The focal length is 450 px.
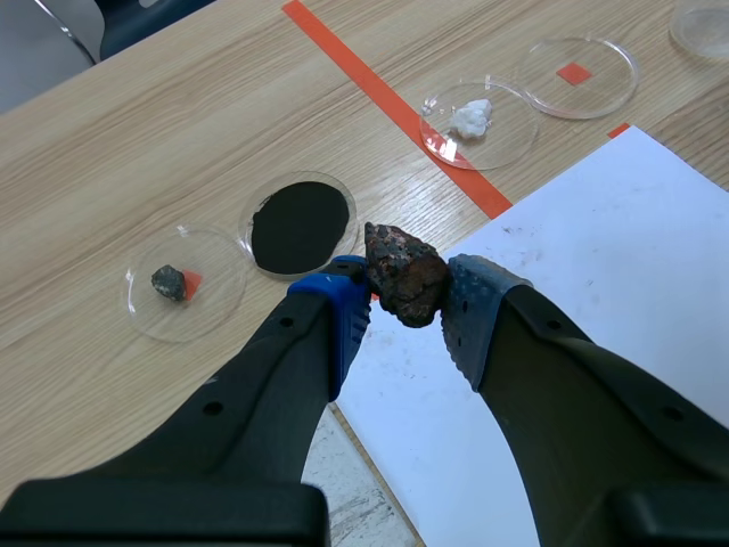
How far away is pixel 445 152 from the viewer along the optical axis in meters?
0.34

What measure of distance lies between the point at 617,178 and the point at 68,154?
45.6 cm

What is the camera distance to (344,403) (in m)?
0.27

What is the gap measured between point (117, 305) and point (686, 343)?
375 mm

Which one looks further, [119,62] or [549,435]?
[119,62]

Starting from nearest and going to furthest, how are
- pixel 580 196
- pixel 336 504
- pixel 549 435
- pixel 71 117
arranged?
pixel 549 435, pixel 336 504, pixel 580 196, pixel 71 117

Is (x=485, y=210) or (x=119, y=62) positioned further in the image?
(x=119, y=62)

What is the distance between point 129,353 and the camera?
30.6 centimetres

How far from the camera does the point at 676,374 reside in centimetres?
25.5

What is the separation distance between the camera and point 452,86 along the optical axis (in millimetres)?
374

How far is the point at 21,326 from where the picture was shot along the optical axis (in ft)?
1.07

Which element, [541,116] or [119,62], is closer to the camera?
[541,116]

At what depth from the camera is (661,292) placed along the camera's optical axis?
0.28m

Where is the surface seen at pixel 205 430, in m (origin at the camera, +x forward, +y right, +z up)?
(0.072, -0.026, -0.024)

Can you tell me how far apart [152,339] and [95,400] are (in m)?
0.05

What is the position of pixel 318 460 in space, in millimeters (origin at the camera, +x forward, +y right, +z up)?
(246, -28, -99)

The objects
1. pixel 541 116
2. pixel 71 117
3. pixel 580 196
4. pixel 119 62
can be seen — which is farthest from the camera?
pixel 119 62

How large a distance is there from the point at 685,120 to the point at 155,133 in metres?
0.43

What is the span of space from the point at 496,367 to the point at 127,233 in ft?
1.08

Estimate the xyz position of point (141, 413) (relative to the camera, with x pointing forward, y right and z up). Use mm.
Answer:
(286, -146, -85)

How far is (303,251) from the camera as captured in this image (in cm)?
31.7

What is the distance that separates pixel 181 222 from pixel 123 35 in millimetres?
738

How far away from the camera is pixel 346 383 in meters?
0.28
